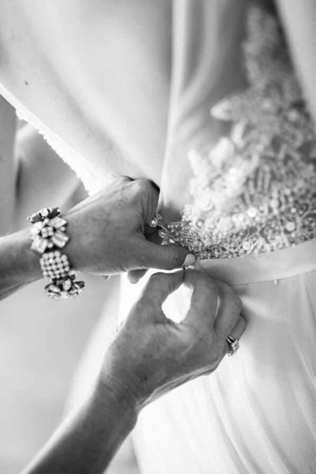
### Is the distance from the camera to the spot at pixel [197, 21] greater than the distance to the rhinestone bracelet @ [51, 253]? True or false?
false

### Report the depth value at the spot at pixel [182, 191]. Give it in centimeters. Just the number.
46.7

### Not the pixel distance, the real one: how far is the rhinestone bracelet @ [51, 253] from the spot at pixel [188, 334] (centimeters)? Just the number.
11.7

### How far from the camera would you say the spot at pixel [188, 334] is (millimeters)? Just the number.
454

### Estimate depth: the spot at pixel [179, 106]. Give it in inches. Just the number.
16.9

